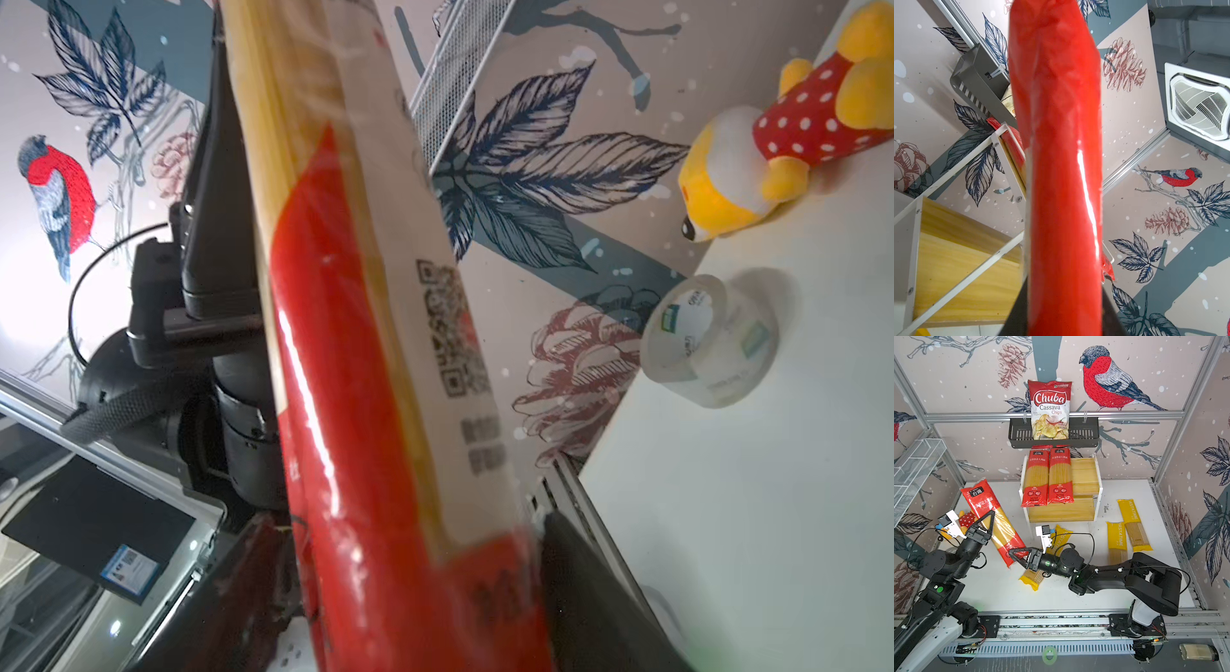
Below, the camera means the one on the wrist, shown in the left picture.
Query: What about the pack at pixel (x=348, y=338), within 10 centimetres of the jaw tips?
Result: yes
